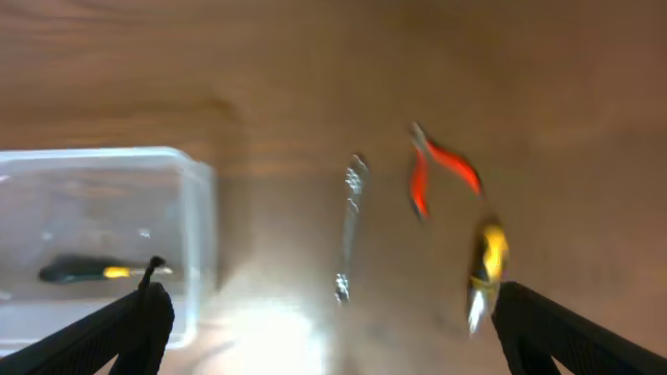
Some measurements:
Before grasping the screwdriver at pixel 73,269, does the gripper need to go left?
Yes.
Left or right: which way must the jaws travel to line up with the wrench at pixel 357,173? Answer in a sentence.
To grasp the wrench, the jaws have to slide right.
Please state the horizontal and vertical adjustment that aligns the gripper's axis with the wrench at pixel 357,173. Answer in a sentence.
To center the wrench at pixel 357,173 on the tool axis, the gripper moves 1 in right and 3 in down.
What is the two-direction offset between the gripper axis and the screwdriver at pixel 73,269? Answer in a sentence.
To line the gripper up with the screwdriver at pixel 73,269 in its own frame, it should move 12 in left and 7 in down.
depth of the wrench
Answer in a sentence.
The depth of the wrench is 16 in.
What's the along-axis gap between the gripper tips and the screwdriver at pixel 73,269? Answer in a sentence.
The approach depth from the fingertips to the screwdriver at pixel 73,269 is about 10 in.
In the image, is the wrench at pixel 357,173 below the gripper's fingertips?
No.
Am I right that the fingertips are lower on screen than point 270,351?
No.
